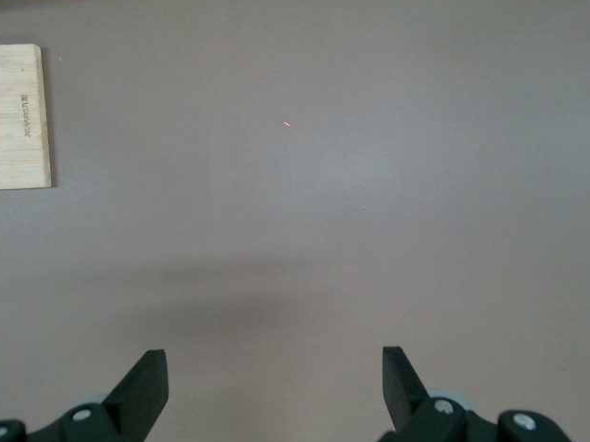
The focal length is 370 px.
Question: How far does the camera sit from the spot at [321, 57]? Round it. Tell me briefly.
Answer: The spot at [321, 57] sits about 64 centimeters away.

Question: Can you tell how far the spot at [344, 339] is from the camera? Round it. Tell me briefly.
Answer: 66 centimeters or so.

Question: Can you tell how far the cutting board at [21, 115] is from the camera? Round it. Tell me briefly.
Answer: About 63 centimeters.

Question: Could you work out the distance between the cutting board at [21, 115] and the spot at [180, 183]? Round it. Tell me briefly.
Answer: approx 29 centimeters

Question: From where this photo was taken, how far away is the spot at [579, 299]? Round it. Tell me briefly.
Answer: Roughly 65 centimeters from the viewpoint.

